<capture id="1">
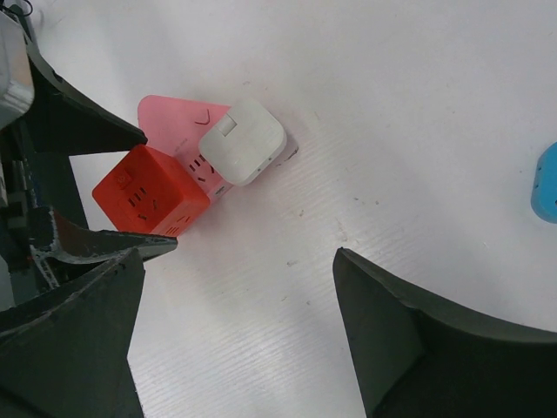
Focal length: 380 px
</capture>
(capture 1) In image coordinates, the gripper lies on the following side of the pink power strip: right.
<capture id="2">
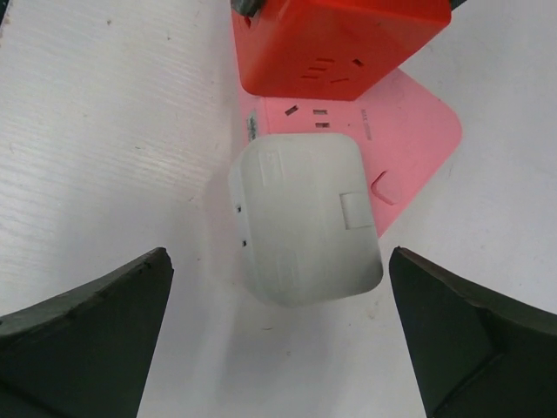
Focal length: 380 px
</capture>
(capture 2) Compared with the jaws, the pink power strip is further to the right in the image.
